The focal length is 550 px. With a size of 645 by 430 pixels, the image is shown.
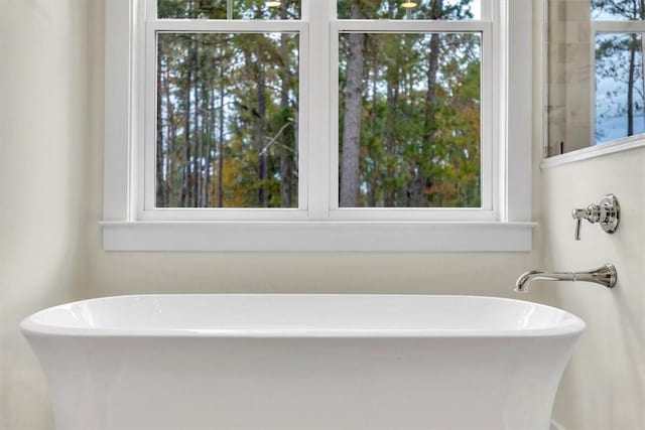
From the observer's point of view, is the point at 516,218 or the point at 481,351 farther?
the point at 516,218

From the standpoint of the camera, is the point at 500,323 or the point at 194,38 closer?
the point at 500,323

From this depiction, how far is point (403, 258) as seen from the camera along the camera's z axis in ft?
6.93

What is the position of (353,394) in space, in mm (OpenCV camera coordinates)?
(72, 421, 1283)

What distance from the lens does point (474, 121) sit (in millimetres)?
2256

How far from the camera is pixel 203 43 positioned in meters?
2.26

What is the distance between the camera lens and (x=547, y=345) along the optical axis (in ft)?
4.12

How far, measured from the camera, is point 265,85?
2.26m

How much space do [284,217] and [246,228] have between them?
7.6 inches

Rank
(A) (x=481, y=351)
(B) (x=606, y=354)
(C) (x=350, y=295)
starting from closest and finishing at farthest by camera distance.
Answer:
(A) (x=481, y=351)
(B) (x=606, y=354)
(C) (x=350, y=295)

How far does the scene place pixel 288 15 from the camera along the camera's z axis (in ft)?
7.43

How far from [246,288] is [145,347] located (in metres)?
0.87

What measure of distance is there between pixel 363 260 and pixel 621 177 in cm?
94

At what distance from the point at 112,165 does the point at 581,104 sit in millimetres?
1709

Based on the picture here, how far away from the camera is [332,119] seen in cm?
222

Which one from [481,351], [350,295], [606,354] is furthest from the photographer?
[350,295]

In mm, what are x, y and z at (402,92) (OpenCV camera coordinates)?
(331, -508, 2260)

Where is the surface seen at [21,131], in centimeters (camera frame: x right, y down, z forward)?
(-92, -26, 168)

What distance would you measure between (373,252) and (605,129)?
2.94 feet

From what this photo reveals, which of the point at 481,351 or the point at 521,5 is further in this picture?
the point at 521,5

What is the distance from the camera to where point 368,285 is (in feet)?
6.93

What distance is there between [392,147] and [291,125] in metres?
0.43

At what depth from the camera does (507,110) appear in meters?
2.14
